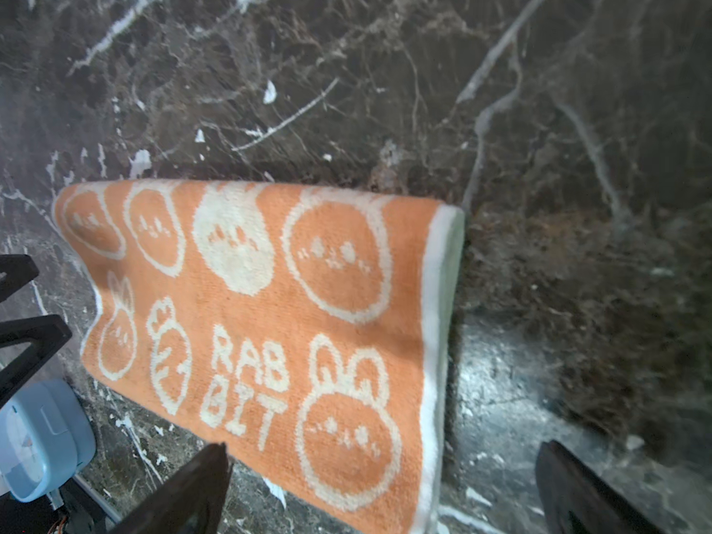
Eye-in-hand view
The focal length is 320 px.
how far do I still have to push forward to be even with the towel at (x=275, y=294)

Roughly 6.0 cm.

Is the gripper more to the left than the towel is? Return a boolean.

False

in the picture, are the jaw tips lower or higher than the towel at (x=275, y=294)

The jaw tips are lower in the picture.

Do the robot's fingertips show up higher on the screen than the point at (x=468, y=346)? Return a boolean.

False.

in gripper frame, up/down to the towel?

Go 1.8 cm up.

